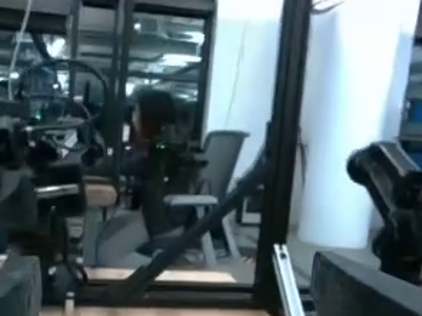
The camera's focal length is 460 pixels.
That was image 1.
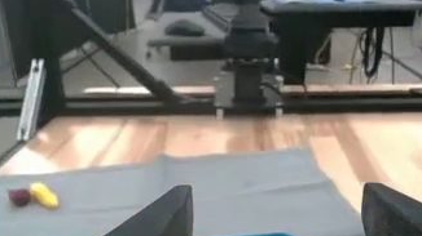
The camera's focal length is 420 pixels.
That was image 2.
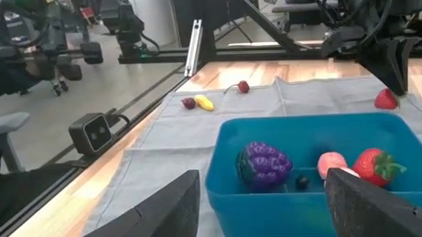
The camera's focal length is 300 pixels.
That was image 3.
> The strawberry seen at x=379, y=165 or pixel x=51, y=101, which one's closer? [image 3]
It looks like the strawberry seen at x=379, y=165 is nearer.
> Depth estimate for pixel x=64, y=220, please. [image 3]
Looks like 0.33 m.
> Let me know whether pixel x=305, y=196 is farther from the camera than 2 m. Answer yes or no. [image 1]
yes
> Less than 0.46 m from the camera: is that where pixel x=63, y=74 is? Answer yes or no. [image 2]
no
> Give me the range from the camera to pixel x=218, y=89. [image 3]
It's roughly 0.61 m from the lens.
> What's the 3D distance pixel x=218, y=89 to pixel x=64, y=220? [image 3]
I'd say 0.37 m.
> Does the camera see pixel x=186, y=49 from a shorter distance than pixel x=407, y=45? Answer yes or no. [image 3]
no
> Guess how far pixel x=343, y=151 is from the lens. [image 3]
Approximately 0.31 m.
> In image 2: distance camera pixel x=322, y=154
Close to 0.62 m.
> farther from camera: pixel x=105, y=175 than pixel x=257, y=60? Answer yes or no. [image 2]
no
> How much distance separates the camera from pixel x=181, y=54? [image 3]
Its depth is about 0.83 m.
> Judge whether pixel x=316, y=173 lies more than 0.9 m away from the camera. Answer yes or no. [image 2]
no
